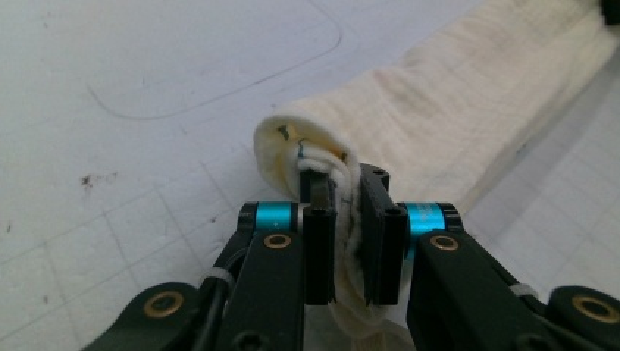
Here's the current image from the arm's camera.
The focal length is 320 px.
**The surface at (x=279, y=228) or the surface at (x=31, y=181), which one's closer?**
the surface at (x=279, y=228)

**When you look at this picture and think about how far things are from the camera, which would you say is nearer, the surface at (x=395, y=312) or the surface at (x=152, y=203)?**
the surface at (x=395, y=312)

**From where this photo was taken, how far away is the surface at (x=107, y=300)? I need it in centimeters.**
10.2 cm

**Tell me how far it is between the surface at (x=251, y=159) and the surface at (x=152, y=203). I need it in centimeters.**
4.3 cm

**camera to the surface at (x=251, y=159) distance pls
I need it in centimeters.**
13.9 cm

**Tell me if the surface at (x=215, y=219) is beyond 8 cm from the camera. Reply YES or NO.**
YES

